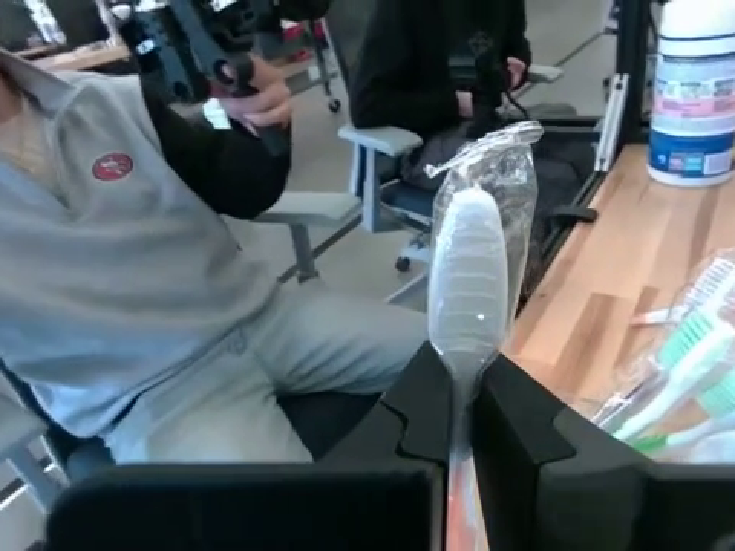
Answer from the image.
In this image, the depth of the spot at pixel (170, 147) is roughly 75 centimeters.
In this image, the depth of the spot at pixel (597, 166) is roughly 70 centimeters.
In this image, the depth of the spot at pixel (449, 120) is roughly 134 centimeters.
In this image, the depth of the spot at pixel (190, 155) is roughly 76 centimeters.
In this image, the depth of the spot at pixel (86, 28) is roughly 279 centimeters.
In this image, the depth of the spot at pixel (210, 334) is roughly 80 centimeters.
